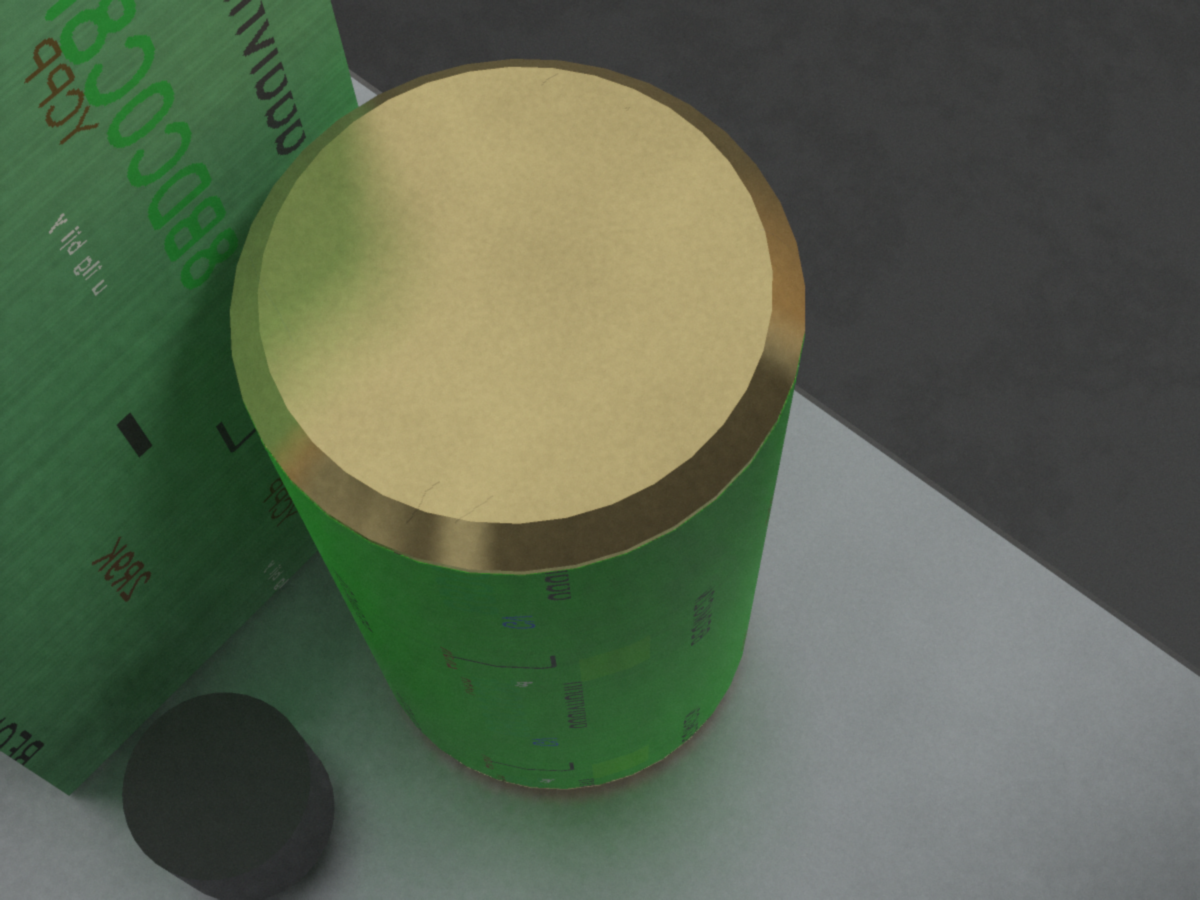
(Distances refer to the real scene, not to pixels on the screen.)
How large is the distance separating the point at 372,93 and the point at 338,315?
0.17m

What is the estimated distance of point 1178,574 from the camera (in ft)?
3.20

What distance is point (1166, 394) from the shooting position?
3.347 ft

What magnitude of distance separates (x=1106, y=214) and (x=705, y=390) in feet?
3.09

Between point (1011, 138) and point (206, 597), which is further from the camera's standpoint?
point (1011, 138)

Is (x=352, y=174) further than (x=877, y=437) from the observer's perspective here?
No

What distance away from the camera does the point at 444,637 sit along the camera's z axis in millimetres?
212

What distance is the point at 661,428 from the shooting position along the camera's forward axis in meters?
0.19

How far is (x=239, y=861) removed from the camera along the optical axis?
26.7cm

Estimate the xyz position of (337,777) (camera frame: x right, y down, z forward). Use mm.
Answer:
(-45, 56, 295)

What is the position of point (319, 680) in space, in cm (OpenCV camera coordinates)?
(-4.9, 4.0, 30.2)

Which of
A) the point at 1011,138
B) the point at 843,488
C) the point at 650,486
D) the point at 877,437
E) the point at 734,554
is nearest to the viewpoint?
the point at 650,486

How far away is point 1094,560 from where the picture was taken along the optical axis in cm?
98.1

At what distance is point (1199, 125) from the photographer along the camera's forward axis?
109.2 centimetres

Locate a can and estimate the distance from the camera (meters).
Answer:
[530,402], 0.187 meters

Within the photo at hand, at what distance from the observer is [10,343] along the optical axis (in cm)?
19.7

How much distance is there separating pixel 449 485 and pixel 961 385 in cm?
87.4

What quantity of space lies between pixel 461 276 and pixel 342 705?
0.13 m
